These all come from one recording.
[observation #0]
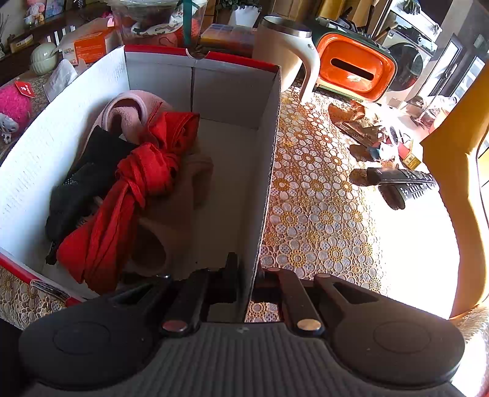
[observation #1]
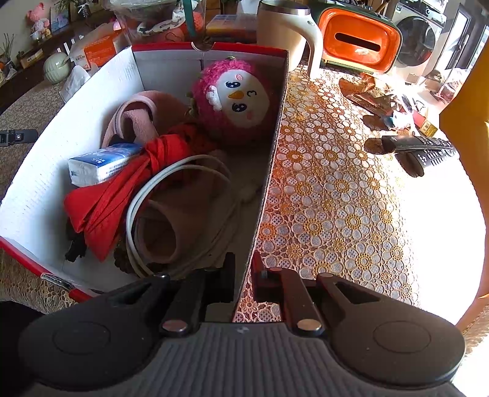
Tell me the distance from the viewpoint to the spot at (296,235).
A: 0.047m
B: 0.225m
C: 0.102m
B: 0.225m
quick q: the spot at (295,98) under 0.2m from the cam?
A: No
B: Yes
A: No
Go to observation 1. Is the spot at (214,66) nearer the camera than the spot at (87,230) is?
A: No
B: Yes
A: No
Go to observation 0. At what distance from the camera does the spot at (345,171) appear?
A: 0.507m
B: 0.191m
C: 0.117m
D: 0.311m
D: 0.311m
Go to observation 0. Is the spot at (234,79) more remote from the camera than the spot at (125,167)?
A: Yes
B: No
A: Yes
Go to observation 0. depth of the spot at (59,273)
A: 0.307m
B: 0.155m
B: 0.155m
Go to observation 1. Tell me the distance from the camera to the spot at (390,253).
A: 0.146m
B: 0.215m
B: 0.215m
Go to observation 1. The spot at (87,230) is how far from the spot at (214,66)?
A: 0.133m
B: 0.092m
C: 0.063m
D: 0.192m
D: 0.192m
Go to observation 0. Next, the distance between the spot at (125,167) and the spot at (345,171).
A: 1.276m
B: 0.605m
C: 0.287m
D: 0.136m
C: 0.287m
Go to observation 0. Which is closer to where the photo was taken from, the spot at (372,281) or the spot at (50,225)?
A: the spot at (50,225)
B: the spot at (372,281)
A: the spot at (50,225)
